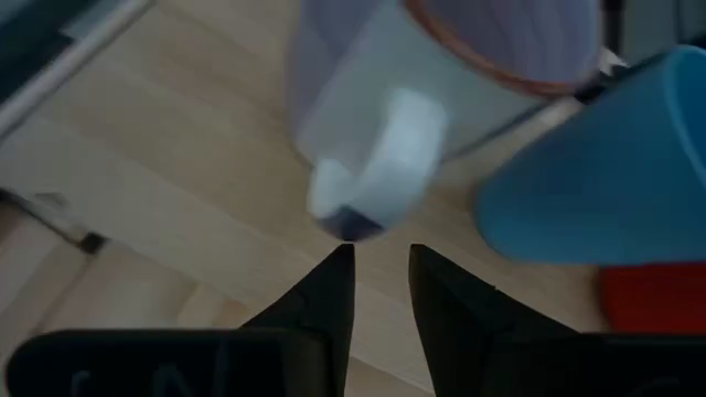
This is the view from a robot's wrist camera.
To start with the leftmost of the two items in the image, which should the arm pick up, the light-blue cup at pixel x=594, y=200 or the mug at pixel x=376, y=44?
the mug
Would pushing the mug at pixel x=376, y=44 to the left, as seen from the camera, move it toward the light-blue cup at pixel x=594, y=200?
no
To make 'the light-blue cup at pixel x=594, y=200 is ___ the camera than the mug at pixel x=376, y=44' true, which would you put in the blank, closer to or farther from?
farther from
